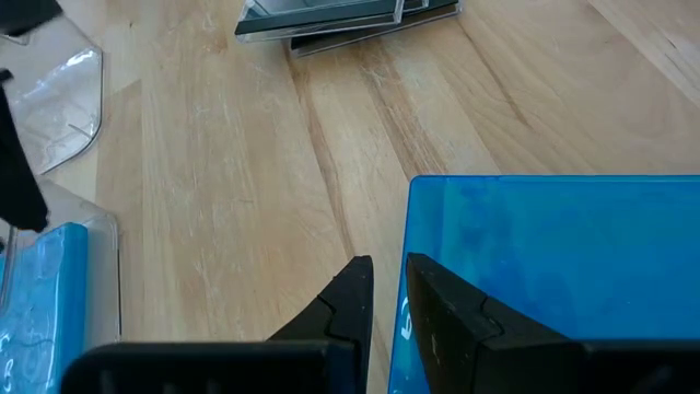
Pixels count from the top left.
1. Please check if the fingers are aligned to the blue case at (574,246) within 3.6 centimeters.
no
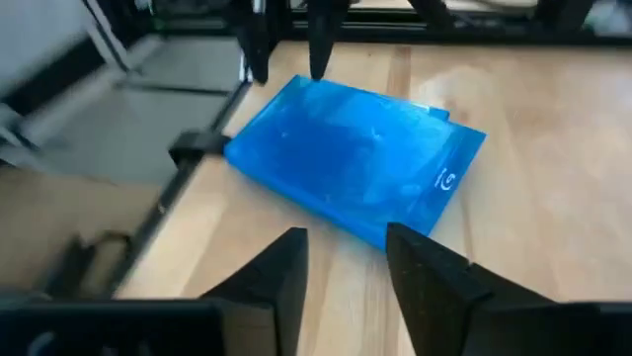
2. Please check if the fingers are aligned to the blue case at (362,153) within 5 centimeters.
yes
